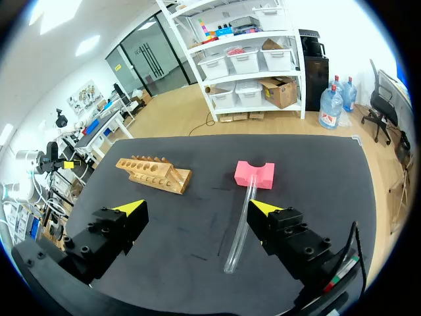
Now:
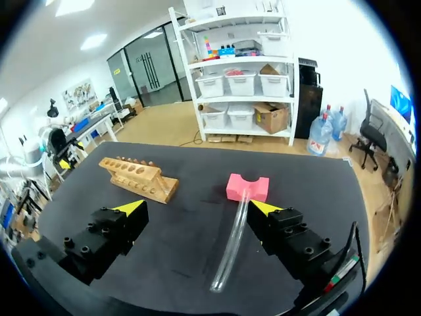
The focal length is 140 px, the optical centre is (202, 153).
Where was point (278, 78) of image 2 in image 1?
[281, 52]
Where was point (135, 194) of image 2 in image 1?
[153, 188]
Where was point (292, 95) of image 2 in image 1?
[298, 68]
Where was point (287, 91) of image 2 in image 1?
[293, 64]
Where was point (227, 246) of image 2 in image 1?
[237, 230]
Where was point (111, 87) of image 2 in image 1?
[115, 84]
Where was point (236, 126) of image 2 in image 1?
[246, 103]
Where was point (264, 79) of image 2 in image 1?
[267, 54]
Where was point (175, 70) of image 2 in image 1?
[176, 56]
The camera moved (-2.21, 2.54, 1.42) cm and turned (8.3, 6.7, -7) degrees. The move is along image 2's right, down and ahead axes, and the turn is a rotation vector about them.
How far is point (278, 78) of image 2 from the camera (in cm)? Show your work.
Match in image 1: (281, 52)
Lens distortion: too large to triangulate
Depth by eye ≈ 100.4 cm
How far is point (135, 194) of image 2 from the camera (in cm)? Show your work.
Match in image 1: (153, 188)
Lens distortion: too large to triangulate
Depth by eye ≈ 33.5 cm
